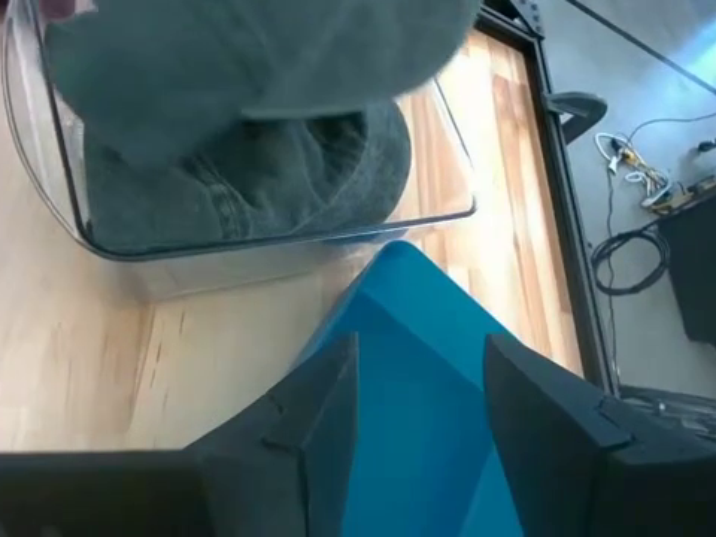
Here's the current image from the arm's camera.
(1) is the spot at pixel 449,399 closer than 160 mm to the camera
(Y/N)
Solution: N.
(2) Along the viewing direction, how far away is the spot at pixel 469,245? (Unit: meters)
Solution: Roughly 0.445 m.
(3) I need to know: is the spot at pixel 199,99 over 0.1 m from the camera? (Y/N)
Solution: Y.
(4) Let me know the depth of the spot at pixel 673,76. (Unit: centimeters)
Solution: That's 309.8 cm.
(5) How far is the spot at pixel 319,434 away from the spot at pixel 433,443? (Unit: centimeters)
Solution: Somewhere around 31.3 cm.
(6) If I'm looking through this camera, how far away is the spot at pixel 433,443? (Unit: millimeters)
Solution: It's 352 mm away.
